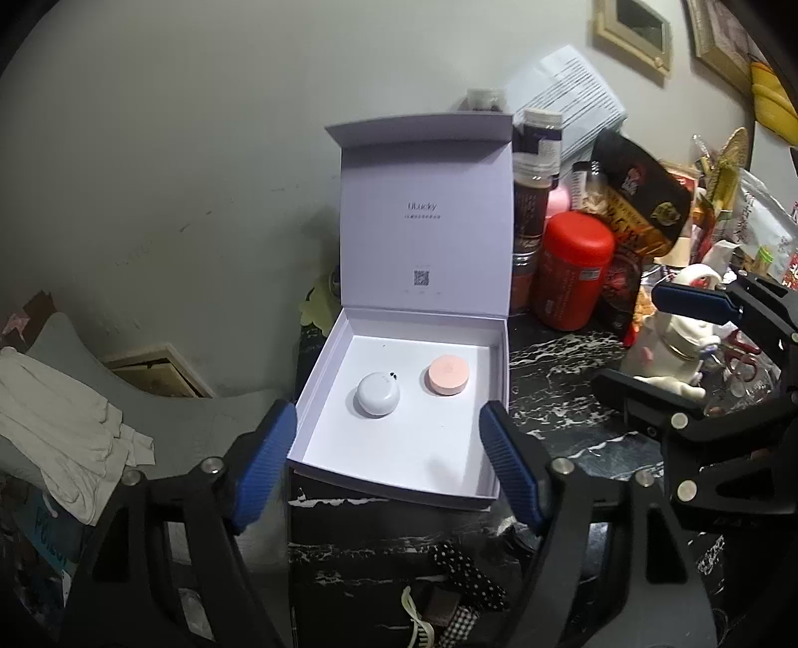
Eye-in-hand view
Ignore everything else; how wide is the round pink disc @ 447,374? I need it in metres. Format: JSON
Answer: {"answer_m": 0.050}
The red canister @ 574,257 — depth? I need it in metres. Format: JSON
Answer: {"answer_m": 0.326}
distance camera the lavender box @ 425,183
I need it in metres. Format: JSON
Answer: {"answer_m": 0.357}
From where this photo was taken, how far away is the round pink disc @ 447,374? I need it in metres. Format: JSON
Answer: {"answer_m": 0.368}
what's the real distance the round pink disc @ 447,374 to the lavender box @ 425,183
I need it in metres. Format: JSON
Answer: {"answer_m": 0.241}
